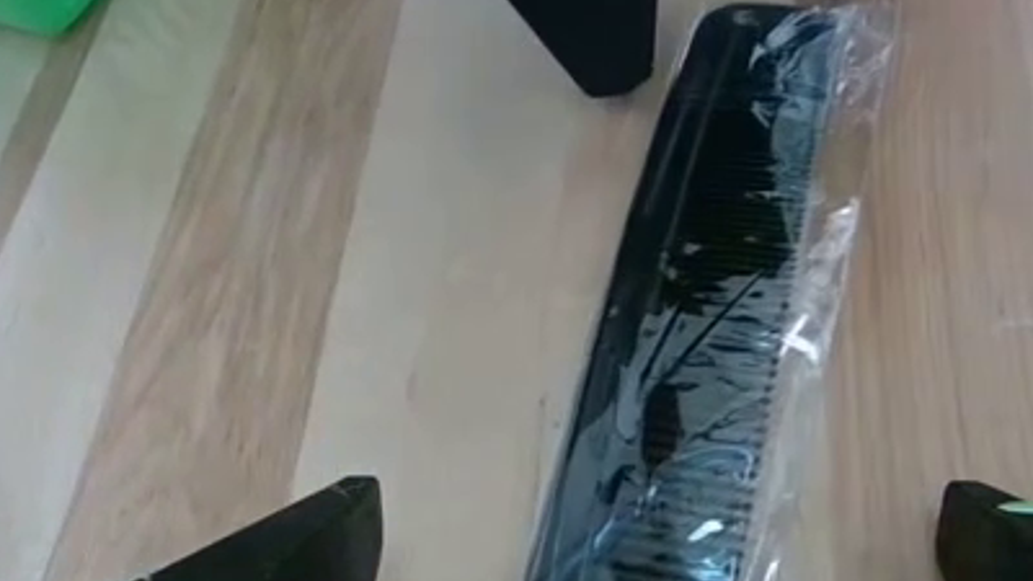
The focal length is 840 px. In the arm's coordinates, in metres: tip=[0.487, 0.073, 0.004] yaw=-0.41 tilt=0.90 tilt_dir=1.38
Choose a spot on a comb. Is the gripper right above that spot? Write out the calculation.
Comb: at (701, 367)
Going straight down, the gripper lands at: (681, 542)
Error right in the picture ≈ 0.005 m
Error up in the picture ≈ 0.027 m
Picture right, in the arm's axes = (cos(yaw), sin(yaw)) = (cos(-0.41), sin(-0.41)) = (0.917, -0.399)
Picture up, in the arm's axes = (-sin(yaw), cos(yaw)) = (0.399, 0.917)
Move = error right * picture right + error up * picture up = 0.005 * (0.917, -0.399) + 0.027 * (0.399, 0.917) = (0.015, 0.023) m
Target = tip + move = (0.487, 0.073) + (0.015, 0.023) = (0.502, 0.096) m
Distance to move = sqrt(0.015^2 + 0.023^2) = 0.027 m
Lined up (within 0.02 m)? 0.027 >= 0.02, so no
